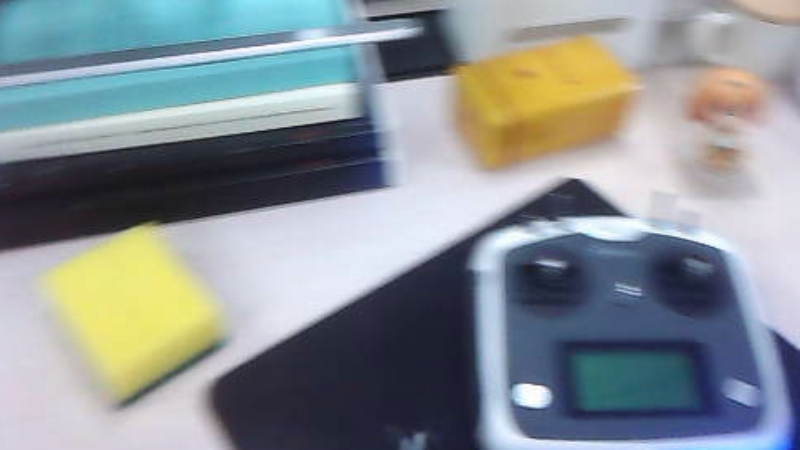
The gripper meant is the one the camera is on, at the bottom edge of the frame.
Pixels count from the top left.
**Question:** How far past the fingertips, in the pointing direction, is the controller at pixel (628, 341)? (in m) Digits only.
**Answer:** 0.261

**Question:** Should the jaws be shifted right to match up with the controller at pixel (628, 341)? Answer yes or no.
**Answer:** Yes

